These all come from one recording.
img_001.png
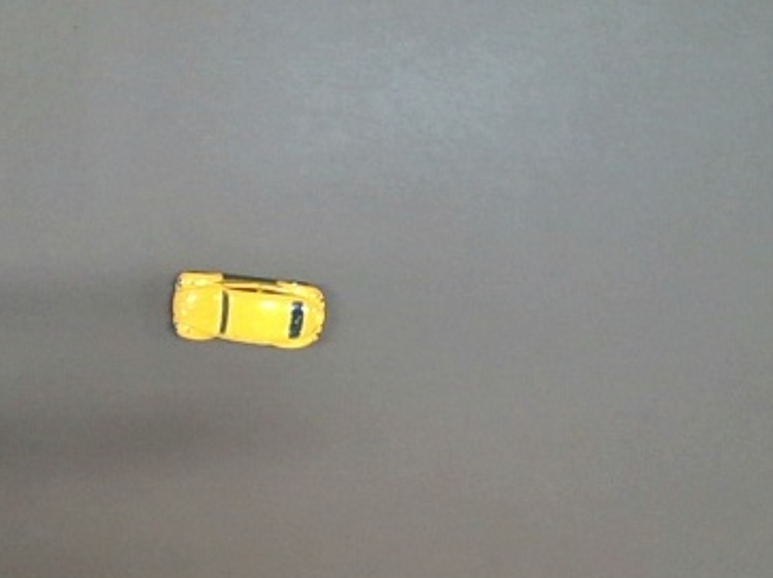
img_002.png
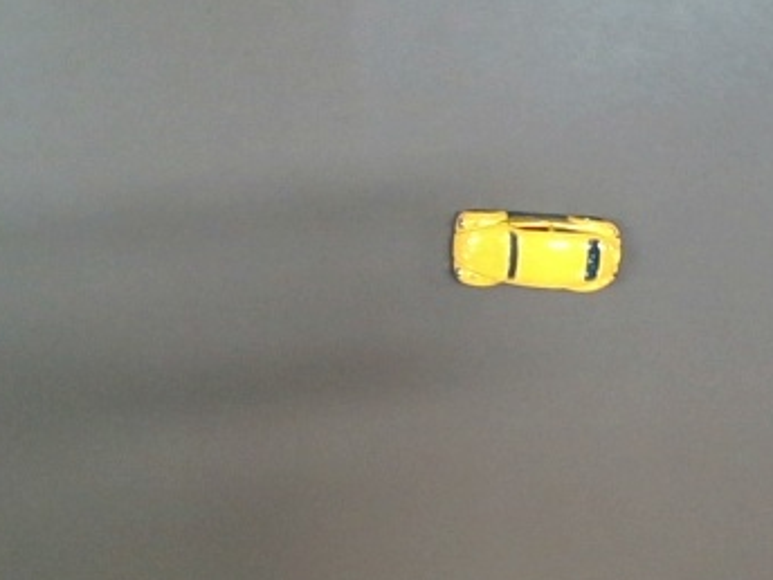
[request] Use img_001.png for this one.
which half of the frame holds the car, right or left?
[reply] left
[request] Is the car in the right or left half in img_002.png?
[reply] right
